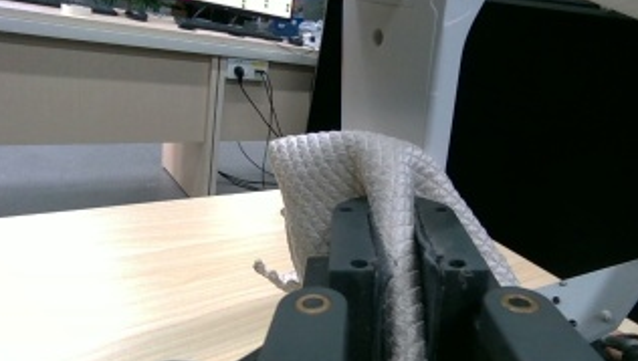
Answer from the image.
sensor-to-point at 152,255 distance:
48.3 centimeters
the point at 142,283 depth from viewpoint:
43.4 centimeters
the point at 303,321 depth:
6.5 centimeters
